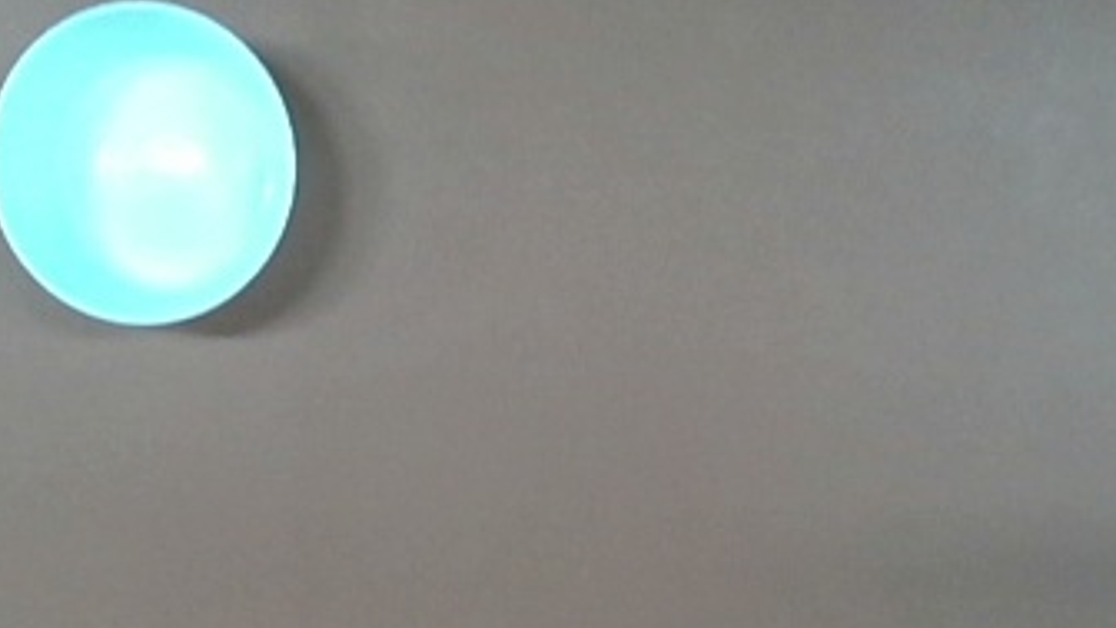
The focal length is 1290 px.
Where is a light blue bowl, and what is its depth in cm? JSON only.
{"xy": [141, 164], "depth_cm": 52.6}
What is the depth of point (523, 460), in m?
0.541
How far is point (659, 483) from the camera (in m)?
0.539
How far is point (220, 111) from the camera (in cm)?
51.8
